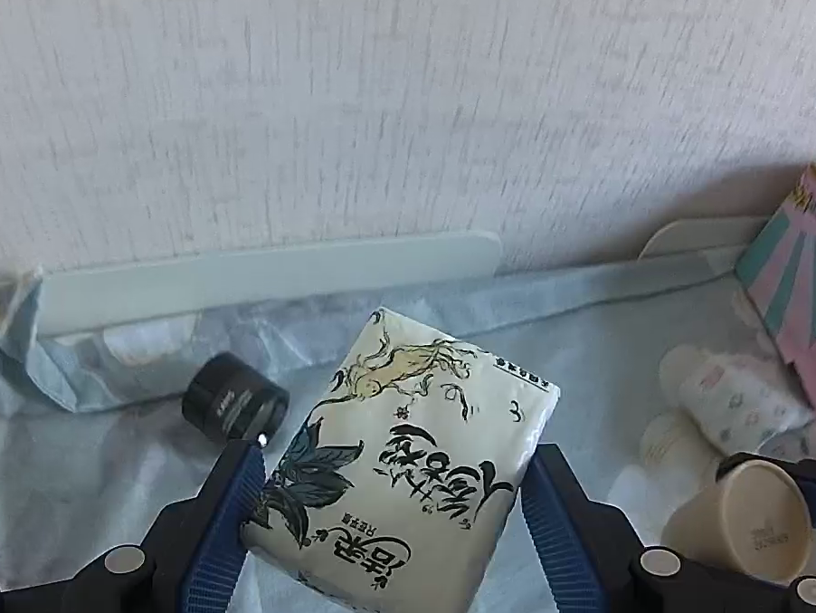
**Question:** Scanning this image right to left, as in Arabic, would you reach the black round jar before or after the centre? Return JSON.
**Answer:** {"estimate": "after"}

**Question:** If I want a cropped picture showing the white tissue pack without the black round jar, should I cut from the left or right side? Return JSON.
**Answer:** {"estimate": "left"}

